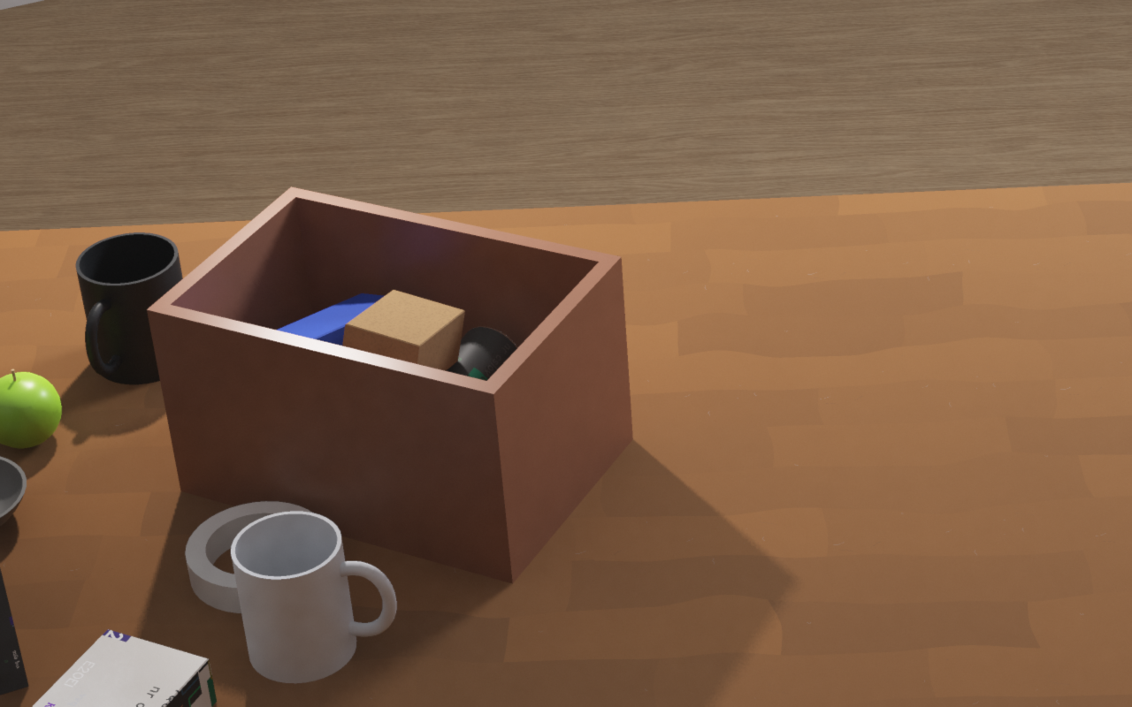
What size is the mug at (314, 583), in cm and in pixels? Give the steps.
True size ≈ 11.7 cm
Edges: (302, 512), (330, 674)
Size in pixels = sqrt((330 - 302)^2 + (674 - 512)^2) = 164 px
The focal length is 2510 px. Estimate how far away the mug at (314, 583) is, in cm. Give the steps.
Depth = focal length * true size / size in pixels = 2510 * 11.7 / 164 = 179.1 cm
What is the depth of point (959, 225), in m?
2.24
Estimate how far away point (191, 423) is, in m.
1.93
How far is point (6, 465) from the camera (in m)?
1.98
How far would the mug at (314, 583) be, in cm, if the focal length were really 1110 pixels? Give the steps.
Depth = focal length * true size / size in pixels = 1110 * 11.7 / 164 = 79.2 cm
